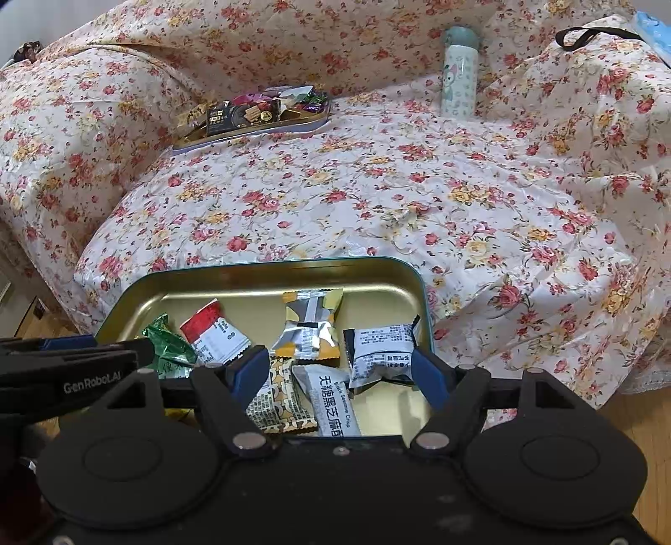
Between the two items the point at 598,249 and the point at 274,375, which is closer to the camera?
the point at 274,375

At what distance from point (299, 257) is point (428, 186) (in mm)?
180

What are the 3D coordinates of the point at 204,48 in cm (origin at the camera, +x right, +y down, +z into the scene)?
(-28.7, -47.2, 47.8)

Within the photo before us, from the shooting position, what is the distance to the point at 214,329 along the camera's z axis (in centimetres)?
25.4

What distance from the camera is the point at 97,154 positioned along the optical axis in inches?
15.14

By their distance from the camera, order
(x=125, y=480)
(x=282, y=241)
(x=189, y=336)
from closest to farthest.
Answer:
(x=125, y=480) < (x=189, y=336) < (x=282, y=241)

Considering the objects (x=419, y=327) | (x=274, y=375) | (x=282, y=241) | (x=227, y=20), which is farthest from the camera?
(x=227, y=20)

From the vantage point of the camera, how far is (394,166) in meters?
0.394

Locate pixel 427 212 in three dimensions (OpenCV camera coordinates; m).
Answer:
(0.091, -0.066, 0.322)

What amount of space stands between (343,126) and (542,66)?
0.366 meters

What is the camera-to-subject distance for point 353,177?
14.97 inches

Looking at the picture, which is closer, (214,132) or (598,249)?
(598,249)

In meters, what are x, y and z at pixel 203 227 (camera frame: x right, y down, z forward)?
(-0.167, -0.057, 0.347)

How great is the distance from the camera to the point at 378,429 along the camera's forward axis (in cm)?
19.0

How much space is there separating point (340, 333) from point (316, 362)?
0.119ft

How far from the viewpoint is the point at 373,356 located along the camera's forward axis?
199mm

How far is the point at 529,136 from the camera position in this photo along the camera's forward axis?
0.409 meters

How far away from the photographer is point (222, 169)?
0.445m

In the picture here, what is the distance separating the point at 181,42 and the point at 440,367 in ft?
2.374

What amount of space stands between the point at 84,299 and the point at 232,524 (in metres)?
0.479

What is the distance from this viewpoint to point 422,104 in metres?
0.570

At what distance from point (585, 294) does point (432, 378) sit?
0.239 meters

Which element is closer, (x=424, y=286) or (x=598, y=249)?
(x=424, y=286)
